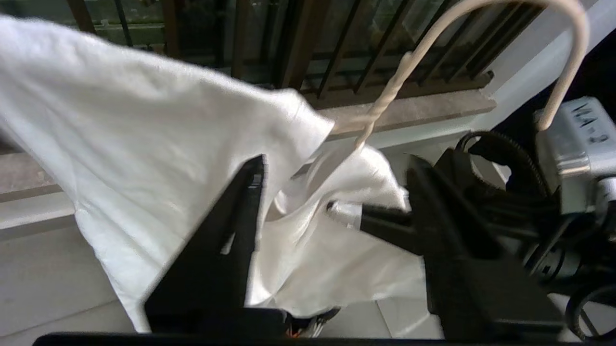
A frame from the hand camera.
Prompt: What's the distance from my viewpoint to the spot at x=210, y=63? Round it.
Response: 72 cm

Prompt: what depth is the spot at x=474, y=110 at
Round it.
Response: 118 cm

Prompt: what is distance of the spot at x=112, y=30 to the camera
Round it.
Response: 55 cm

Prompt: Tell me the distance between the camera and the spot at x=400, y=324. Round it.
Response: 100 cm

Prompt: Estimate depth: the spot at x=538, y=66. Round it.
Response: 106 cm

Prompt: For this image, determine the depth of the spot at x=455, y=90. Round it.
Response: 117 cm

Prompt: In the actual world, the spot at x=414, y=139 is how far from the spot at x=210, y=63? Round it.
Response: 88 cm

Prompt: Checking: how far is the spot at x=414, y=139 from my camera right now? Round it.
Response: 129 cm

